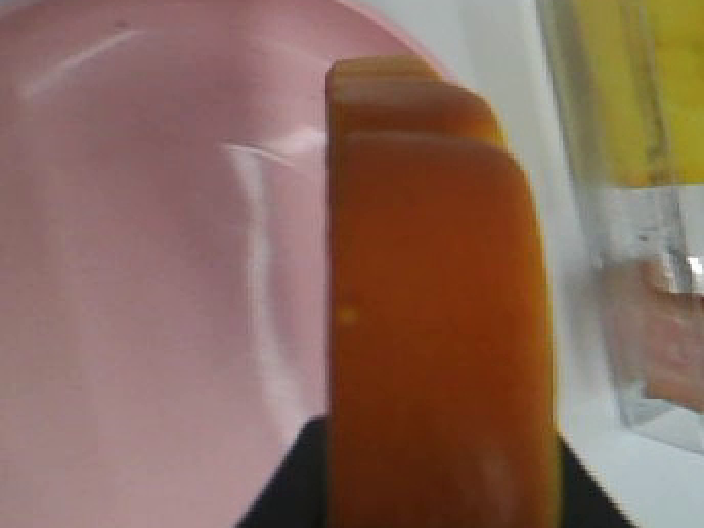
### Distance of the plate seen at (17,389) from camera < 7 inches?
Nope

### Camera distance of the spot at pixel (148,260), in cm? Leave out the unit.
28.1

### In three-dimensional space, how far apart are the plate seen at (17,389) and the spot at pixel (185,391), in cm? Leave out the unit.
4.4

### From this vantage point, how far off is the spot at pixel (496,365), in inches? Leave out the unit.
3.1

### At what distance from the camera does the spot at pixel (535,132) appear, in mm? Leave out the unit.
359

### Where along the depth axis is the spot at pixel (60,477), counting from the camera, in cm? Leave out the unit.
26.8

